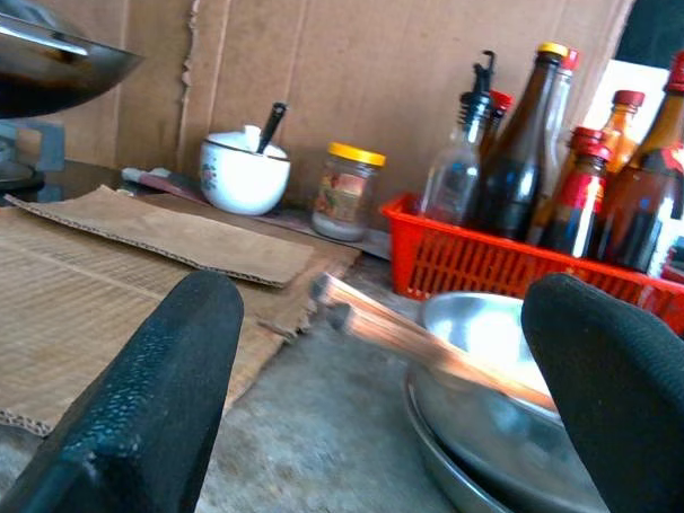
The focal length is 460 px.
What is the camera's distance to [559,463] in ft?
0.492

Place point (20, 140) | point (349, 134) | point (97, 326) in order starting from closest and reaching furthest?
point (97, 326) → point (20, 140) → point (349, 134)

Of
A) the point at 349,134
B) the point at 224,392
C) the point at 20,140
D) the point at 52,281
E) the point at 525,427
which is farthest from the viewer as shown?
the point at 349,134

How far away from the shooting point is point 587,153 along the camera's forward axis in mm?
417

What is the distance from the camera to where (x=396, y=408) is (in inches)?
10.05

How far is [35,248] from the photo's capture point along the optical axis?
0.330 meters

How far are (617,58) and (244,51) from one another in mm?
490

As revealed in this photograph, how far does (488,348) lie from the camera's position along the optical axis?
265 millimetres

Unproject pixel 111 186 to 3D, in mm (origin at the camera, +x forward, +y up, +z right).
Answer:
(576, 88, -291)

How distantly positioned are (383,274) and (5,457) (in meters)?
0.384

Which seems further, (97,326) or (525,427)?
(97,326)

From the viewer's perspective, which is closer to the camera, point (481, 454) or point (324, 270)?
point (481, 454)

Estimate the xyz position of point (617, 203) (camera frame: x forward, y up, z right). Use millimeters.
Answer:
(424, 50, 258)

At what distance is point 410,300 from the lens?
0.443 metres

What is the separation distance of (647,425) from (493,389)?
3.39 inches

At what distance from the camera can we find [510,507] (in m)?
0.165

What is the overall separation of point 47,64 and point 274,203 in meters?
0.300

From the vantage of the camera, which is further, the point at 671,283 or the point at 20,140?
the point at 20,140

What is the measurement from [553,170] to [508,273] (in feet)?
0.398

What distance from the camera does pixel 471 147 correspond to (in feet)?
1.415

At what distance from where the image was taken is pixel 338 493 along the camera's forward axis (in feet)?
0.610

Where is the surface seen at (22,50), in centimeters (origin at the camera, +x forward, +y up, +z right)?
(33.9, 15.4, -23.8)
